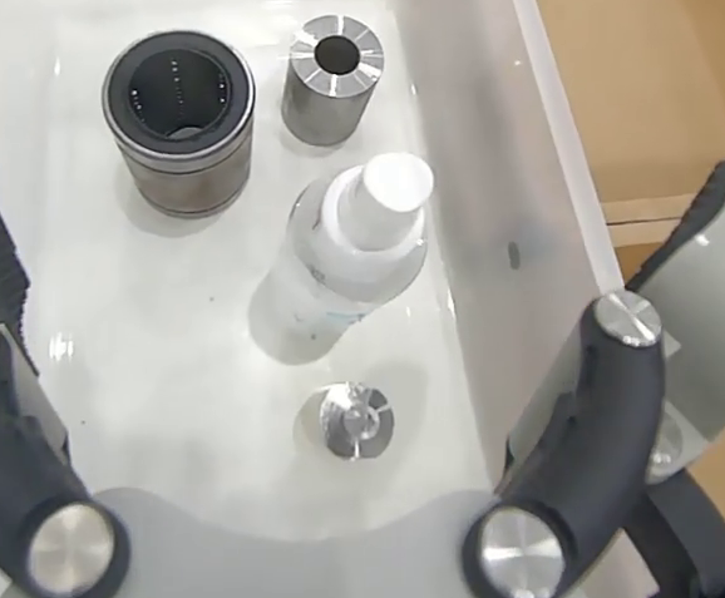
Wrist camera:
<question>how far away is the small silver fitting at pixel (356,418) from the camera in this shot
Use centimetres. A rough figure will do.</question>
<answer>21 cm.</answer>
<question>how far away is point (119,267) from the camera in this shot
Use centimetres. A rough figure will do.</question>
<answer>25 cm.</answer>
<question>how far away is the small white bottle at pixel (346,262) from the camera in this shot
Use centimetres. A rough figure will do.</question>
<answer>15 cm.</answer>
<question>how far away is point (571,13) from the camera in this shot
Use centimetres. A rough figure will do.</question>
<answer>30 cm.</answer>
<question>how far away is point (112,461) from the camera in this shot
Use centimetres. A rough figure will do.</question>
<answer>24 cm.</answer>
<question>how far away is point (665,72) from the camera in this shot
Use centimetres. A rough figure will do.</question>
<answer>31 cm.</answer>
